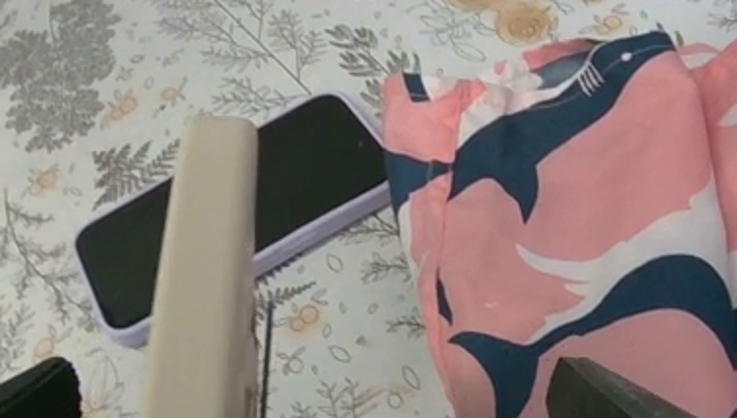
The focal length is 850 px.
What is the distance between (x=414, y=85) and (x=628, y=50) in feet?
0.280

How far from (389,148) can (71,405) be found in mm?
231

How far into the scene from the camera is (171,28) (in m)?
0.499

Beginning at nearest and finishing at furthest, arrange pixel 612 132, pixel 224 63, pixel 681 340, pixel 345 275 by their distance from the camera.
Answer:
pixel 681 340
pixel 612 132
pixel 345 275
pixel 224 63

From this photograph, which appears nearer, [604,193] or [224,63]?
[604,193]

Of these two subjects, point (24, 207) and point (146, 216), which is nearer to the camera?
point (146, 216)

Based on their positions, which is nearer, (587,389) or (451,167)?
(587,389)

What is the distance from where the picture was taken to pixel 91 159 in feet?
1.460

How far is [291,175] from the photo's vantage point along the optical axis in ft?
1.283

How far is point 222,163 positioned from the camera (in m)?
0.134

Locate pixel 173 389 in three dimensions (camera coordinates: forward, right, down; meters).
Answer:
(0.107, -0.025, 0.023)

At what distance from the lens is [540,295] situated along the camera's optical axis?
282 mm

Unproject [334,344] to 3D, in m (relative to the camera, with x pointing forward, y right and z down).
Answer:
(0.346, -0.015, 0.056)

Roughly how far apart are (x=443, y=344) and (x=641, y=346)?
6.9cm

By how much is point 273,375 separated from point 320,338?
0.081 ft

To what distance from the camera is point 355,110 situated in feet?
1.342

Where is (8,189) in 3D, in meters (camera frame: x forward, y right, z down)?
(0.445, -0.193, -0.010)

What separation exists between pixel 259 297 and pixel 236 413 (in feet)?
0.846

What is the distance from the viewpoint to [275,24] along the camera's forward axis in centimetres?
47.9

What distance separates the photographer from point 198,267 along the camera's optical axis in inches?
4.68

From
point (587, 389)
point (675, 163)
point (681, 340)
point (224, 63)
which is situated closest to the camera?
point (587, 389)

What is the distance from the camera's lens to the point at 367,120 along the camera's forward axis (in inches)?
15.93

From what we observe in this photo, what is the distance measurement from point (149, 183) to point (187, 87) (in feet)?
0.218
